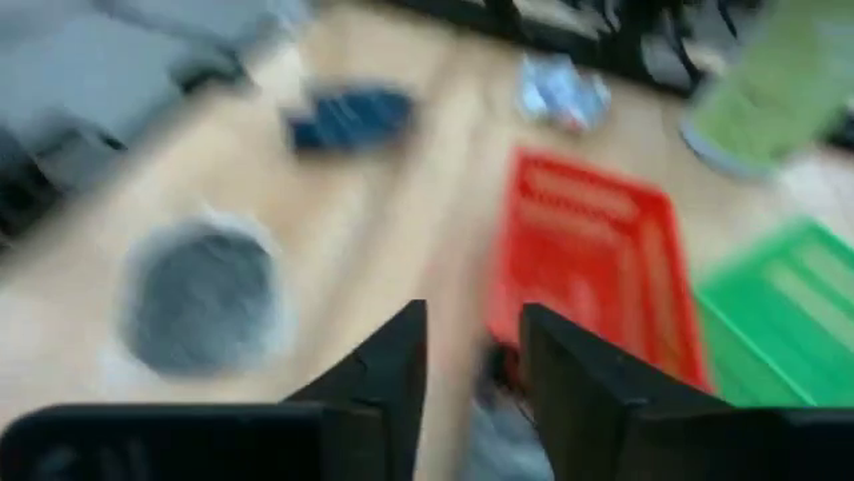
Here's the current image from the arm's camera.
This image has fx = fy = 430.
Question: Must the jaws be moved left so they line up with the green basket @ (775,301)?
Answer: no

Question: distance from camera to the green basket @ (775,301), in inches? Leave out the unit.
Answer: 13.1

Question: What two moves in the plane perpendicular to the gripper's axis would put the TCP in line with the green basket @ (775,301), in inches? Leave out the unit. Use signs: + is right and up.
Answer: [10.2, -4.0]

